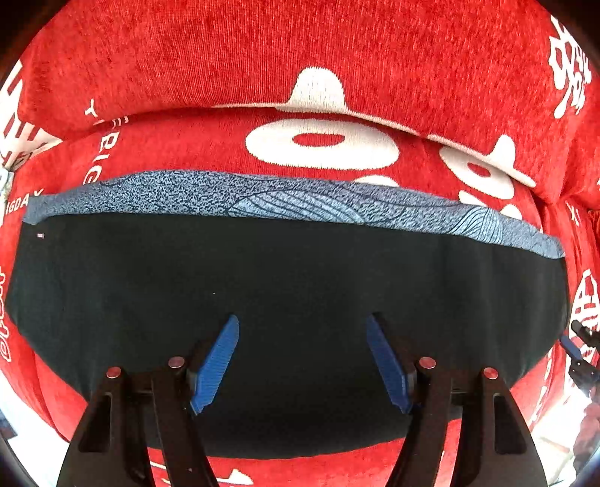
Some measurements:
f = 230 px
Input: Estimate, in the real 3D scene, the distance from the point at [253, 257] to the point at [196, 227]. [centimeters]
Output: 4.8 centimeters.
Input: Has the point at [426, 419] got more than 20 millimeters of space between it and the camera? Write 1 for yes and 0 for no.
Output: 1
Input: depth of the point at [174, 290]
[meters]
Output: 0.142 meters.
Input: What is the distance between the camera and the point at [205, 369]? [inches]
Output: 2.8 inches.
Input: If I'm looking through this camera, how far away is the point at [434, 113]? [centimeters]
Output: 15.5 centimeters.
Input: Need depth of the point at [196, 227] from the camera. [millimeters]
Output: 154 millimeters.
